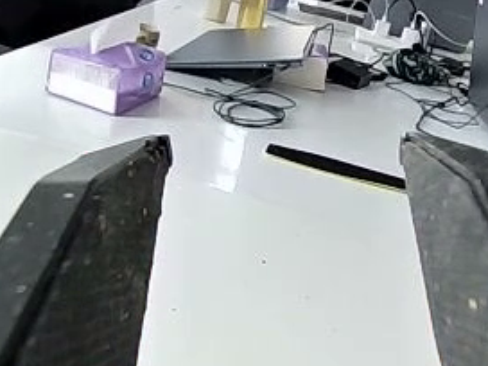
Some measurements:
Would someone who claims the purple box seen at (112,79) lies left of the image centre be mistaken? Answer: no
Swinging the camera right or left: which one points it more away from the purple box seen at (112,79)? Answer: right
